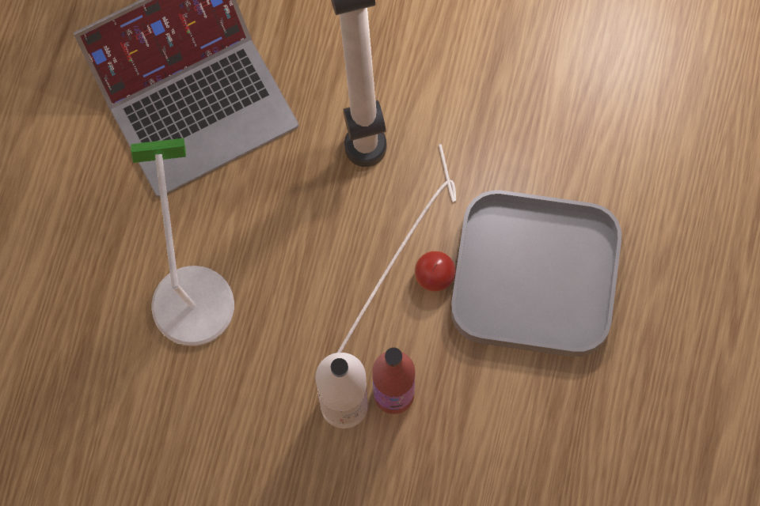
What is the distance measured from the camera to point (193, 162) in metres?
3.65

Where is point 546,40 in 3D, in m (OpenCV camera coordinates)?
(0.328, -0.419, 3.729)

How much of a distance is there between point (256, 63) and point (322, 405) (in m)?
0.73

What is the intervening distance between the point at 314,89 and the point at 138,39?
0.36 m

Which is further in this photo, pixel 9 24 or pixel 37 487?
pixel 9 24

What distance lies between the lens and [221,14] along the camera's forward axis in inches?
144.10

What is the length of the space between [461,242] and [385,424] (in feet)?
1.22

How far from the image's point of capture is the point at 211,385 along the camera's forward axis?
3533 millimetres

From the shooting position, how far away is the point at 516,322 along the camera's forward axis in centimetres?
356.0

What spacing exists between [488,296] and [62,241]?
81.9cm

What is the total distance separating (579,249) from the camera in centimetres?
360.1

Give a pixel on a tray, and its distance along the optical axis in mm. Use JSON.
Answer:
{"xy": [536, 273], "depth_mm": 3588}

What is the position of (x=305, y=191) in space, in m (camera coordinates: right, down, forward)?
(-0.144, -0.118, 3.642)

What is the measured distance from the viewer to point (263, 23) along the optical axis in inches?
147.43

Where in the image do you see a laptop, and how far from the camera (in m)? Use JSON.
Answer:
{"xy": [186, 83], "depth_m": 3.696}

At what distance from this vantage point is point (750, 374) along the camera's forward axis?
138.99 inches

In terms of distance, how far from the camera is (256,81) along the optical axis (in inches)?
145.53
